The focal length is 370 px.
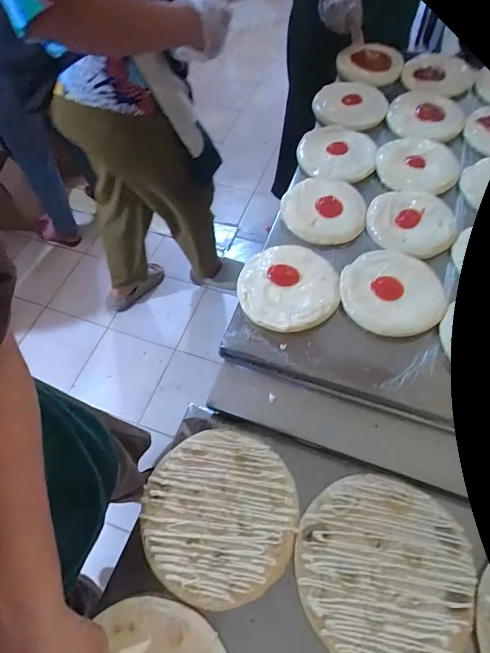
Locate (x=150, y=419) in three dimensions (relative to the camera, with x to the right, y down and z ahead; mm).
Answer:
(-334, 326, 1289)

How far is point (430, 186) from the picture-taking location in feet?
2.252

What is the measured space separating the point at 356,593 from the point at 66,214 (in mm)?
1733

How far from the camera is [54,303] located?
1.532m

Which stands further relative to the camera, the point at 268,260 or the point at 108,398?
the point at 108,398

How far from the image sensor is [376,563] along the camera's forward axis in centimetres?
43.4

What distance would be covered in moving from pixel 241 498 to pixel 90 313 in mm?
1219

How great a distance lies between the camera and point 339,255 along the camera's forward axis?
1.995 ft

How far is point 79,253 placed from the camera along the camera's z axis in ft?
5.436

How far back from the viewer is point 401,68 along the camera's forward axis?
2.875 ft

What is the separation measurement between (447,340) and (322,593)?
361 mm

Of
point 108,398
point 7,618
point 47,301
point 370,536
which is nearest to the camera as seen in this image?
point 7,618

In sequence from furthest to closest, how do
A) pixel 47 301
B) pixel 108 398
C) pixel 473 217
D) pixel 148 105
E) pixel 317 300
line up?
1. pixel 47 301
2. pixel 108 398
3. pixel 148 105
4. pixel 473 217
5. pixel 317 300

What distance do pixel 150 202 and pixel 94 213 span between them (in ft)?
3.155

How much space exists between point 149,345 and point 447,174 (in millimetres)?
1109

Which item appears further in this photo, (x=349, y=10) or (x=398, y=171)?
(x=349, y=10)

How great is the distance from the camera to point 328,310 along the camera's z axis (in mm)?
541

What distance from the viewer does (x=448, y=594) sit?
41.3 centimetres

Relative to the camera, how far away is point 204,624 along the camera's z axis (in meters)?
0.425

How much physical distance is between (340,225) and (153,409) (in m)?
0.958

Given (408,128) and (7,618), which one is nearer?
(7,618)

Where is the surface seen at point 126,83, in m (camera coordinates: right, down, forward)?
(-0.226, -0.462, 0.696)

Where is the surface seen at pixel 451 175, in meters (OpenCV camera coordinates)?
(0.388, -0.284, 0.687)
